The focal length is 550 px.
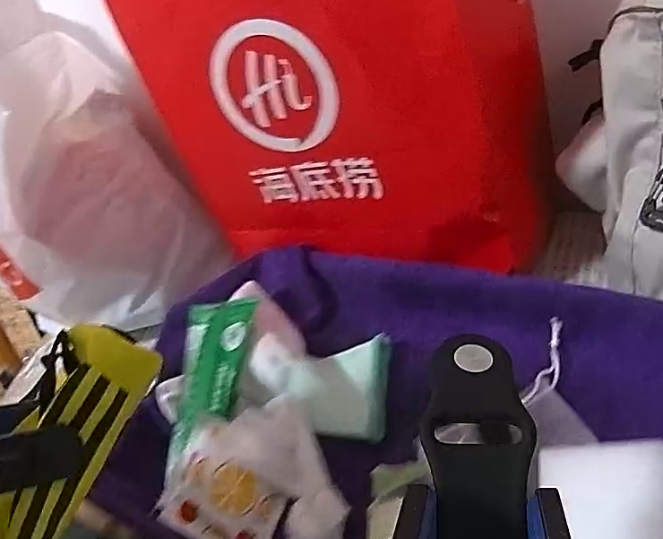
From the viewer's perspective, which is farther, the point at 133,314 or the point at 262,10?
the point at 133,314

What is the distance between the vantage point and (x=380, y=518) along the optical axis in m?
0.217

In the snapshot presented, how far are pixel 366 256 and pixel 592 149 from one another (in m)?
0.152

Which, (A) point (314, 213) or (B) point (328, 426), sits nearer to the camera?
(B) point (328, 426)

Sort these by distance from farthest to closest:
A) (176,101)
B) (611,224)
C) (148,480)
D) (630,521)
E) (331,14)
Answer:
(176,101) → (148,480) → (611,224) → (331,14) → (630,521)

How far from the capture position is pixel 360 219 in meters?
0.338

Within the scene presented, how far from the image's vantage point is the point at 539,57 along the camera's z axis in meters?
0.316

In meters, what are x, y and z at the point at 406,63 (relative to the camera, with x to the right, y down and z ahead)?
(0.031, -0.100, 0.254)

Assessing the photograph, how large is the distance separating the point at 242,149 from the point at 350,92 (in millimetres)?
96

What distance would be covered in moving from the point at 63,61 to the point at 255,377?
280 millimetres

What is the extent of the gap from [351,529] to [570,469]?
114 millimetres

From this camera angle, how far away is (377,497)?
22.3 centimetres

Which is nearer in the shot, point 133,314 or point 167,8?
point 167,8

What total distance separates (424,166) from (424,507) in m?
0.215

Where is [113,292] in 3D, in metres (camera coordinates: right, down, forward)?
(-0.176, 0.012, 0.419)

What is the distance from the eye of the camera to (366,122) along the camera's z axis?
0.941ft

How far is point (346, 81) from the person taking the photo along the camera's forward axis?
276mm

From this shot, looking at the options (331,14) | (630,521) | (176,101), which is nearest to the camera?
(630,521)

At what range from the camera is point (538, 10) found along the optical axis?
324 mm

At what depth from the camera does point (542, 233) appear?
1.119ft

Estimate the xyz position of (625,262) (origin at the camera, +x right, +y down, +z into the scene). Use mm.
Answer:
(152, -7, 259)

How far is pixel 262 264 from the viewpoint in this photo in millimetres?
393

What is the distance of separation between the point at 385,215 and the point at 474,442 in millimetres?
223
